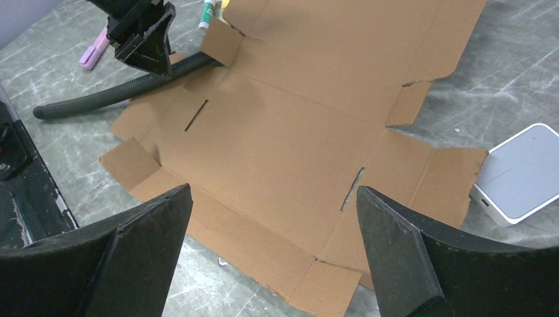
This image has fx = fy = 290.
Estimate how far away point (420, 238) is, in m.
0.080
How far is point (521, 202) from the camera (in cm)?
27.8
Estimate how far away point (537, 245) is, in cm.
27.9
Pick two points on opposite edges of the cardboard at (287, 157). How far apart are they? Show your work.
Physical size ~ 45.0 cm
Opposite edges: (101, 157), (484, 157)
Size in pixels = 484 - 101 = 383 px
